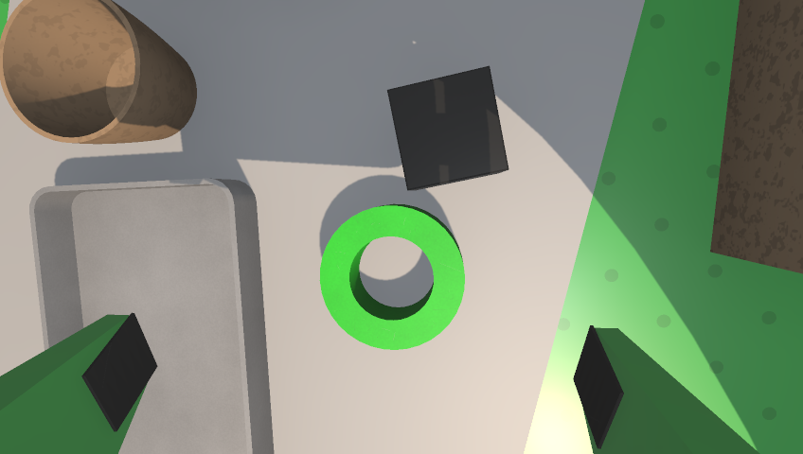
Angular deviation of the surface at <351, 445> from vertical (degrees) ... 90
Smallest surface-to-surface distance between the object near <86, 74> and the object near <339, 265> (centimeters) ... 7.8
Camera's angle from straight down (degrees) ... 8
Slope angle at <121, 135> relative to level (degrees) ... 84
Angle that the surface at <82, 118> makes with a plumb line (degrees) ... 8
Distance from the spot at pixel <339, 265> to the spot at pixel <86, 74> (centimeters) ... 13.0
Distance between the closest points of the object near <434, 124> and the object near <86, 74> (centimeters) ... 8.1
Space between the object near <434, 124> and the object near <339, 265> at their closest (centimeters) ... 0.6
